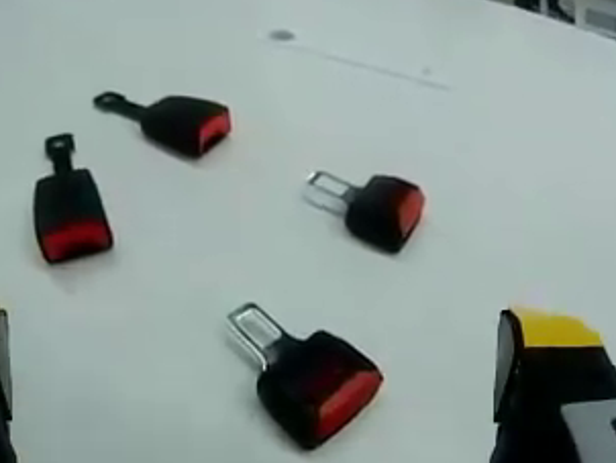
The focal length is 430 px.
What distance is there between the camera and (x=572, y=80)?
0.58m

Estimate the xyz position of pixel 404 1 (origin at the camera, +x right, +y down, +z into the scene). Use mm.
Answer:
(221, -469, 801)

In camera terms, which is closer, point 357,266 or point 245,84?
point 357,266

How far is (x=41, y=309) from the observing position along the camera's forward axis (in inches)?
8.93

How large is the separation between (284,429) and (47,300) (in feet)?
0.52

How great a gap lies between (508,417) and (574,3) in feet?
9.09

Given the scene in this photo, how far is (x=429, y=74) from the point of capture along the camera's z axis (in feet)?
1.72

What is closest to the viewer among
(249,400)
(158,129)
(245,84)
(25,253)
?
(249,400)

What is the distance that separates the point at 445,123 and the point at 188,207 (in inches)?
11.14

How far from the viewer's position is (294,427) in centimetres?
19.6

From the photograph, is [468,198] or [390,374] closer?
[390,374]

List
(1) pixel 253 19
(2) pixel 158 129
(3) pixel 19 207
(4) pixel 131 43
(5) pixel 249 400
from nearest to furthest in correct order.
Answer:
(5) pixel 249 400 → (3) pixel 19 207 → (2) pixel 158 129 → (4) pixel 131 43 → (1) pixel 253 19

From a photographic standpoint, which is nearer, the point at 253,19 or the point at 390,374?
the point at 390,374

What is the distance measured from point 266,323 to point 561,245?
0.24m

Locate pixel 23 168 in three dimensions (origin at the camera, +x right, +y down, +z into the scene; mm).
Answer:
(-243, -44, 311)

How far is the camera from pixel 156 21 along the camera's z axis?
59.4 centimetres

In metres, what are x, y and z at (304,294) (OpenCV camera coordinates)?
(-0.001, 0.040, 0.268)

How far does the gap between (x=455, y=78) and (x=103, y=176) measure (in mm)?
447

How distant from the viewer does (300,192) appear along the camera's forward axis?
13.22 inches

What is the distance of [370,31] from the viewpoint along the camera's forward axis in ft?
2.06

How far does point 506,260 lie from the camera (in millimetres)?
302

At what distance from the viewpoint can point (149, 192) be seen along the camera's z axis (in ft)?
1.03
